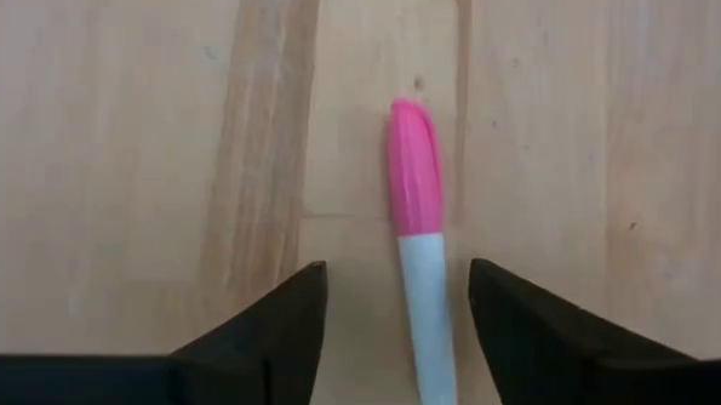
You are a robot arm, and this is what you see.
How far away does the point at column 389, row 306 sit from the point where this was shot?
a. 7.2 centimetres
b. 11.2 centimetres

b.

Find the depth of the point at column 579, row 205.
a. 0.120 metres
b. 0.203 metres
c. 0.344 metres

a.

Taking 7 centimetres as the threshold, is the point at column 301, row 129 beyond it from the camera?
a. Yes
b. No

a.

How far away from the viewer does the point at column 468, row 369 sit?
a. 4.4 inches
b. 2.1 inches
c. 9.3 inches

a.

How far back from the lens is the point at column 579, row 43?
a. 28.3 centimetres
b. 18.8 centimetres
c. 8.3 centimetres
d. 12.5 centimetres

d.

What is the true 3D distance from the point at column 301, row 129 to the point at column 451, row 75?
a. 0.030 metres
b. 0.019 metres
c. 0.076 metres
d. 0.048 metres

d.

